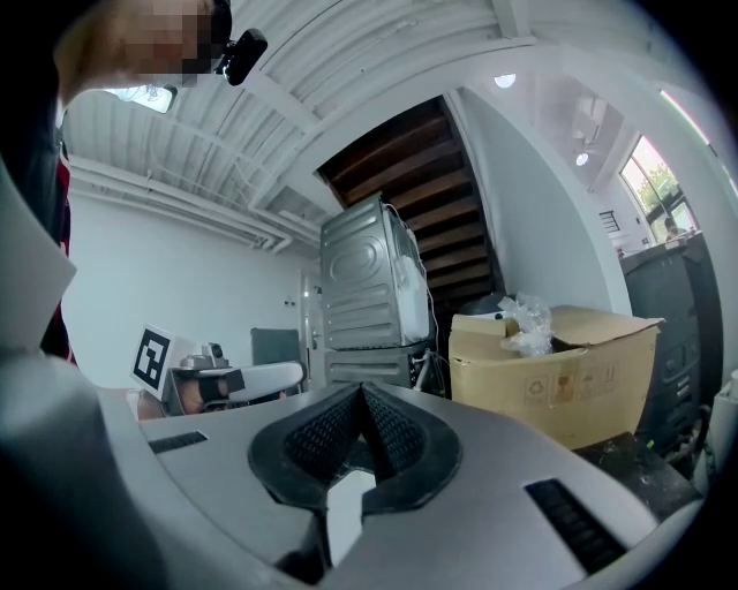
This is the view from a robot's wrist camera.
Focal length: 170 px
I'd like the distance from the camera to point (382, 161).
approximately 1.35 m

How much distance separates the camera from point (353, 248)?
approximately 0.95 m

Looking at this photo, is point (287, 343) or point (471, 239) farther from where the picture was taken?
point (287, 343)

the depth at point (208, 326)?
approximately 1.41 m

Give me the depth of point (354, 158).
approximately 1.36 m

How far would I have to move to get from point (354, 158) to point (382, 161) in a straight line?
approximately 0.26 m

